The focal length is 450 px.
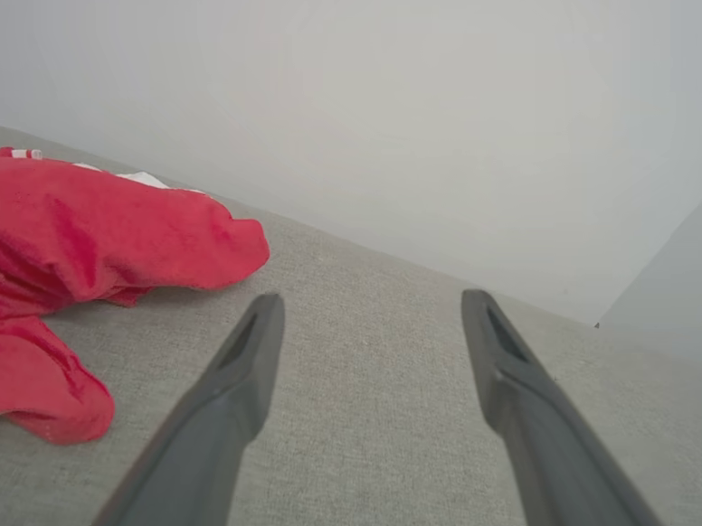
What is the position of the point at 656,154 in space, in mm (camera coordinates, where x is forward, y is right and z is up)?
(601, 443, 157)

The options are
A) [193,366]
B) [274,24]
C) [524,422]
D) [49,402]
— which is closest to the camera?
[524,422]

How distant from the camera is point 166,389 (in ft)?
0.75

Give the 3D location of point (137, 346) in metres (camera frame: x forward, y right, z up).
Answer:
(0.242, -0.112, -0.043)

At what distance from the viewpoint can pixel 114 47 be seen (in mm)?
490

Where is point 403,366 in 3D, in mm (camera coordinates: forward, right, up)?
(287, 34, -66)

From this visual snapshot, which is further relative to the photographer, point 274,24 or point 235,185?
point 235,185

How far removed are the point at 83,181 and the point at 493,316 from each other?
0.20 metres

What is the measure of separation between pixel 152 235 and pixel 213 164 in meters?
0.38

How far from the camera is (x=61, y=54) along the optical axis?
1.610ft

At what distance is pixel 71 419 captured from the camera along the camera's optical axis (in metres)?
0.19

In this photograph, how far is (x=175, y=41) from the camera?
0.49 meters

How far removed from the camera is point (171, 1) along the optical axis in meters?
0.47

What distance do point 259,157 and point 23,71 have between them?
277 millimetres

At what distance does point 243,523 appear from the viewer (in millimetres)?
193

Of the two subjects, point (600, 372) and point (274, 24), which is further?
point (274, 24)

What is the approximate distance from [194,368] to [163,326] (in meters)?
0.03

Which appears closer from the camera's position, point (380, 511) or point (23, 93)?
point (380, 511)

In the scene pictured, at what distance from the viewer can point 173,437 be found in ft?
0.23

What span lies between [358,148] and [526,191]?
256 millimetres

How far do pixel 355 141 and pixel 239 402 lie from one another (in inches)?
20.88

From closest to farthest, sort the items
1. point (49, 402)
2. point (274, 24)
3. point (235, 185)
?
point (49, 402) < point (274, 24) < point (235, 185)

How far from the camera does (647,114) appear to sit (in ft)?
1.87
